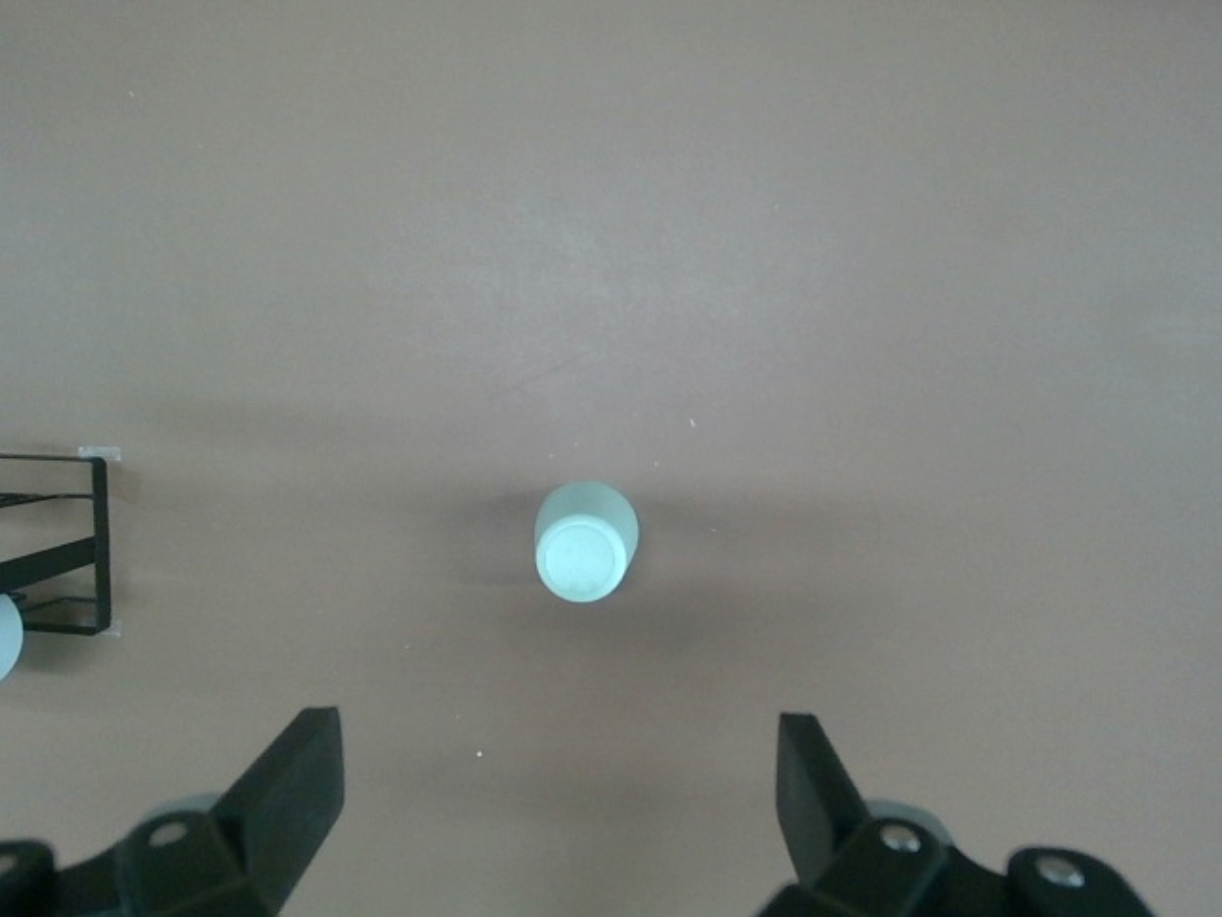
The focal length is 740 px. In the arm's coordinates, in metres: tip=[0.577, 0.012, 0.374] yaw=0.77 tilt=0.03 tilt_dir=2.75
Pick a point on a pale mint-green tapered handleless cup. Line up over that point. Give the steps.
Pale mint-green tapered handleless cup: at (587, 530)
Where the gripper would land: (600, 515)
Error right in the image: about -0.009 m
Error up in the image: about -0.008 m
Image right, in the arm's axes = (cos(yaw), sin(yaw)) = (cos(0.77), sin(0.77)) = (0.718, 0.696)
Image up, in the arm's axes = (-sin(yaw), cos(yaw)) = (-0.696, 0.718)
Move = error right * image right + error up * image up = -0.009 * (0.718, 0.696) + (-0.008) * (-0.696, 0.718) = (-0.001, -0.012) m
Goal = tip + move = (0.577, 0.012) + (-0.001, -0.012) = (0.576, 0.000) m
Distance to move = sqrt((-0.001)^2 + (-0.012)^2) = 0.012 m
Already lined up (within 0.02 m)? 0.012 < 0.02, so yes
